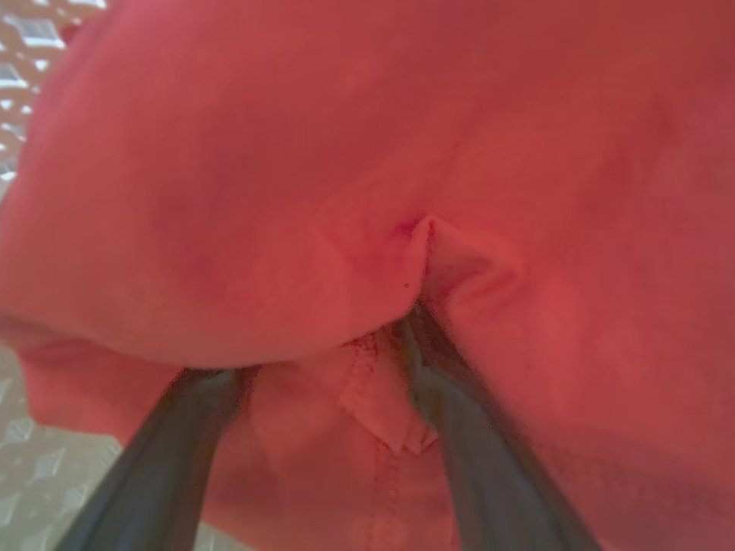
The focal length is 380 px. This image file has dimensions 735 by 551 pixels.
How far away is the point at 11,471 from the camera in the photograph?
0.098 meters

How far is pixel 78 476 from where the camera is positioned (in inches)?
4.47

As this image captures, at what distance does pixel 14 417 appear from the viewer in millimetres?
101

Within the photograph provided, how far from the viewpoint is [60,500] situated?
108 mm
